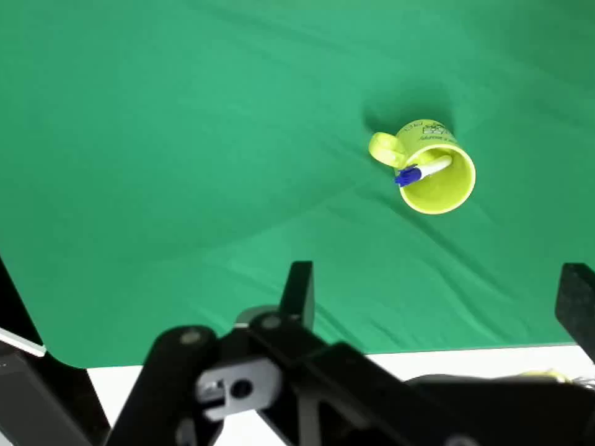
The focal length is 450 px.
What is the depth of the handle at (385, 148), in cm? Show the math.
Actual size ≈ 4.5 cm
Edge pixels: (370, 141), (405, 157)
Size in the image = sqrt((405 - 370)^2 + (157 - 141)^2) = 38 px
Distance from the camera = focal length * actual size / size in the image = 450 * 4.5 / 38 = 53.3 cm
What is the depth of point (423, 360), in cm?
80.7
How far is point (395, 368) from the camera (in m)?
0.814
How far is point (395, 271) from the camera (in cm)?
69.7
